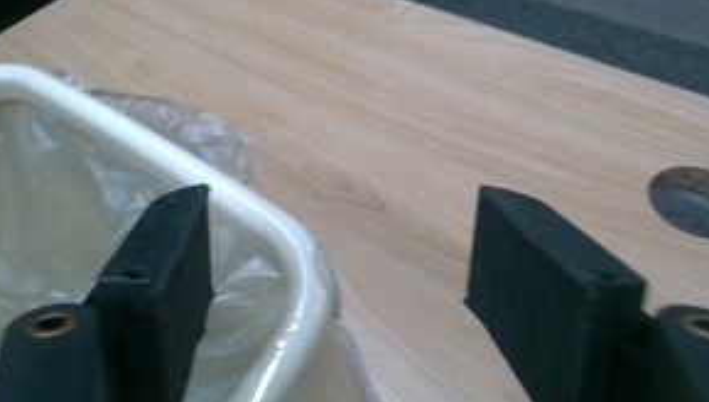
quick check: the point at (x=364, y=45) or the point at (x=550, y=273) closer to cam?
the point at (x=550, y=273)

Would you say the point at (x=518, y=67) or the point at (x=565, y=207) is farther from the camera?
the point at (x=518, y=67)

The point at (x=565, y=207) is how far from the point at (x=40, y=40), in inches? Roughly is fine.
18 inches

